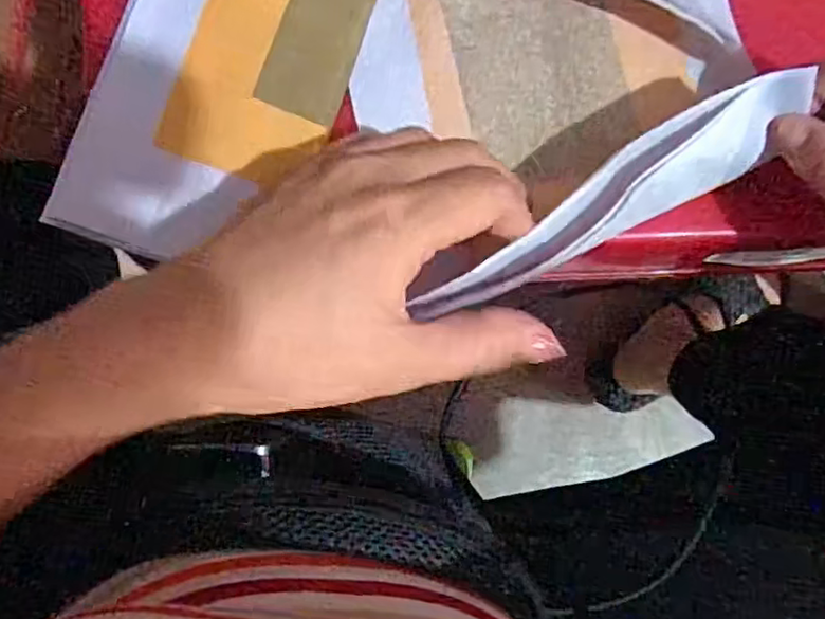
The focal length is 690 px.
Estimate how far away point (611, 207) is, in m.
0.246
